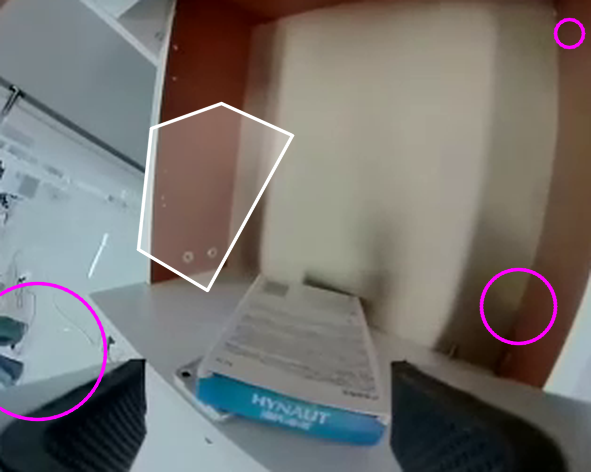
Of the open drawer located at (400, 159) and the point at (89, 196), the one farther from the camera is the point at (89, 196).
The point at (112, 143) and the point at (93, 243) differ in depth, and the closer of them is the point at (112, 143).
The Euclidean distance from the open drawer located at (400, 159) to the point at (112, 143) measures 22.4 in.
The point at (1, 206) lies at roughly 80.6 in from the camera.
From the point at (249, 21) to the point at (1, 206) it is 138.5 in.
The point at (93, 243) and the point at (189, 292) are 58.0 in apart.
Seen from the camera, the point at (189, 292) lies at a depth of 9.4 in.
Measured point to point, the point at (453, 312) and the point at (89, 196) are 70.6 in apart.
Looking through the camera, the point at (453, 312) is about 7.8 in away.
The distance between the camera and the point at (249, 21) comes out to 9.5 in.
